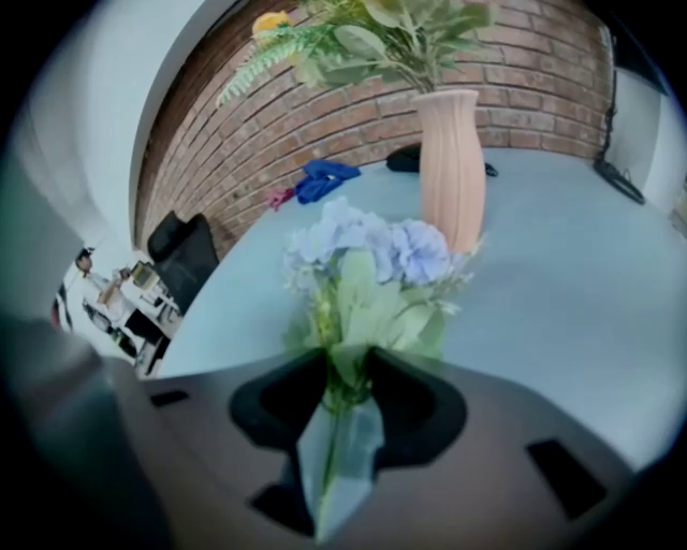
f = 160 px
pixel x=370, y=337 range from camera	10.5 cm
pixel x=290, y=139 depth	41.4 cm
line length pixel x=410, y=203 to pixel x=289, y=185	49.8 cm
